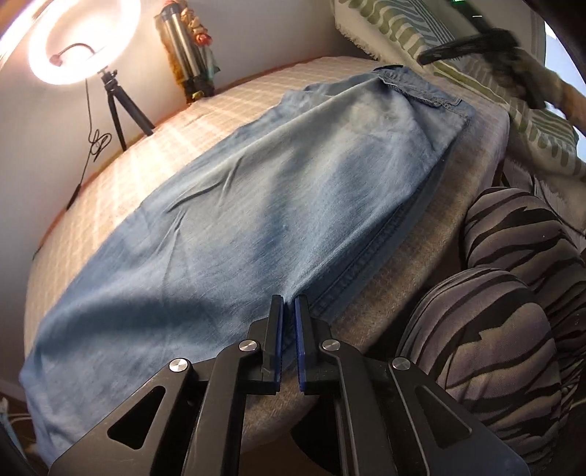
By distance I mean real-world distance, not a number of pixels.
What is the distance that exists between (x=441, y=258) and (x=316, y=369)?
0.430 ft

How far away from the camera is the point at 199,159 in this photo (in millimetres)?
243

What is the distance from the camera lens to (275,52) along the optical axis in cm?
48.0

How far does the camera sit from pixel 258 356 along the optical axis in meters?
0.069

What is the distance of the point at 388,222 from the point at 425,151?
88mm

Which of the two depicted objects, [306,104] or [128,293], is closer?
[128,293]

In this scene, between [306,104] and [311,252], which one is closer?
[311,252]

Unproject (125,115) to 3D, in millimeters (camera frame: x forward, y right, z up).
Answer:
(345, -367, 289)

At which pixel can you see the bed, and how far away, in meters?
(205, 110), 0.360 meters

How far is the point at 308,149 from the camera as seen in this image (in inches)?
7.61

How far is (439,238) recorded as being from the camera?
0.142 metres

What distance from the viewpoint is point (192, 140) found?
11.34 inches

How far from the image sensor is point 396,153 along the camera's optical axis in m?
0.156

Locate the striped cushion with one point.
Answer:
(418, 35)

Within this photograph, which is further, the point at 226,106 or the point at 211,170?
the point at 226,106

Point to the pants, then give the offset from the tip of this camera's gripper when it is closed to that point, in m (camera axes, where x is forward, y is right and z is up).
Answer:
[264,205], offset (0.035, -0.018, 0.064)

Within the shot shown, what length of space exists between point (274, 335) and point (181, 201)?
169mm

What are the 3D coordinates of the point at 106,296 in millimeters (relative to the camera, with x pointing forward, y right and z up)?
(136, -148, -42)

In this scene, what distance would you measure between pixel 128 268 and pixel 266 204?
0.444 ft

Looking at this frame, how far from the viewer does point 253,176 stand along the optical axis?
0.188m
